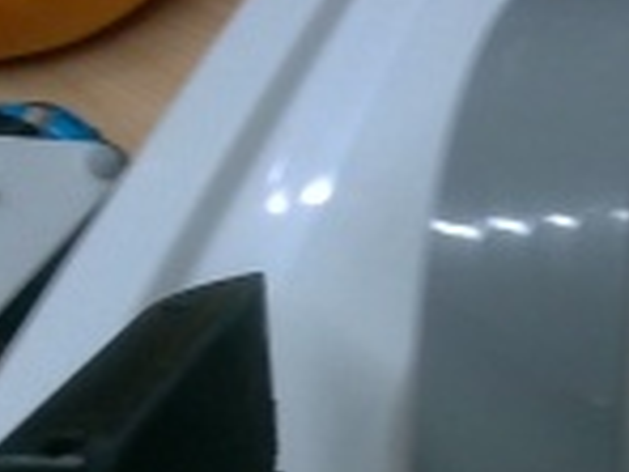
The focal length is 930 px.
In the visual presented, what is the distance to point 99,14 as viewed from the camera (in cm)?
40.1

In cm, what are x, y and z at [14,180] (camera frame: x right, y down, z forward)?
(-5.7, -1.0, 20.1)

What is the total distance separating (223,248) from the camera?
19.4cm

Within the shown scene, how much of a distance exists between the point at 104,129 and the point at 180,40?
0.180 feet

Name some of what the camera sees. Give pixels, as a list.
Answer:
- grey handle (605, 316)

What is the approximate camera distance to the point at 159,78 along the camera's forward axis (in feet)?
1.303

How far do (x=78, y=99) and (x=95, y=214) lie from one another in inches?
8.03

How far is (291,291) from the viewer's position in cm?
18.6

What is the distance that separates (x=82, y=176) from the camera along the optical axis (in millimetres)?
207

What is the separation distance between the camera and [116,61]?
40.9 cm

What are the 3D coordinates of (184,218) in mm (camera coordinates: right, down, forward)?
(-24, -3, 189)

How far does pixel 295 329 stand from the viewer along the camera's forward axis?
18.0cm

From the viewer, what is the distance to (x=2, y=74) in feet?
1.373
